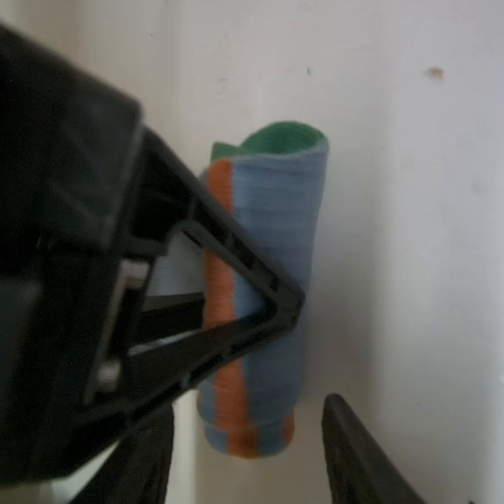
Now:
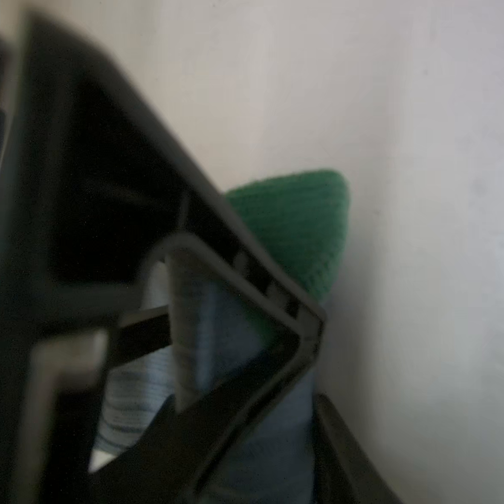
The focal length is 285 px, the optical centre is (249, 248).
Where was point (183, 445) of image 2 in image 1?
on the gripper
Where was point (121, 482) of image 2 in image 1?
on the gripper
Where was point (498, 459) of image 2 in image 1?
[455, 445]
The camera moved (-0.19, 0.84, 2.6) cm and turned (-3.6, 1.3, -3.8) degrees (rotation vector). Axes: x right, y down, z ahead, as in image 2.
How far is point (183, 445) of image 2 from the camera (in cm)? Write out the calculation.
In image 1: it moves with the camera, so can't triangulate
Depth ≈ 5.1 cm
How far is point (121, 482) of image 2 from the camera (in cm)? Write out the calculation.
In image 1: it moves with the camera, so can't triangulate
Depth ≈ 4.3 cm
